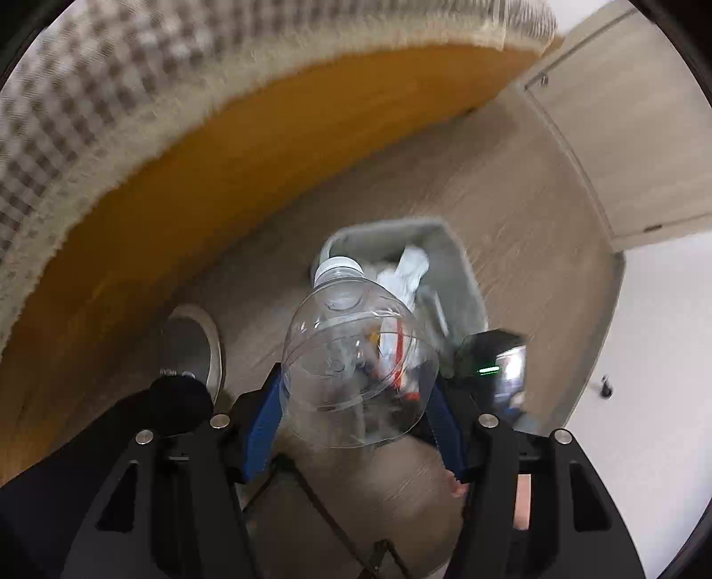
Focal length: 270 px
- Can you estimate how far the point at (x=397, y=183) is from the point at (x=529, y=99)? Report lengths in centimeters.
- About 91.3 centimeters.
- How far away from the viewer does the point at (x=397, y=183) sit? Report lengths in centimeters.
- About 51.2 centimeters.
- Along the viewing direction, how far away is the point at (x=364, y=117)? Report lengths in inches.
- About 11.0 inches.
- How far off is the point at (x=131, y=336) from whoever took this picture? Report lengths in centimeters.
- About 34.6 centimeters.
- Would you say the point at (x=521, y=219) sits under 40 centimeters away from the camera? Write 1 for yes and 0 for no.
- 0
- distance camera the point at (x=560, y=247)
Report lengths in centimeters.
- About 66.2 centimeters.
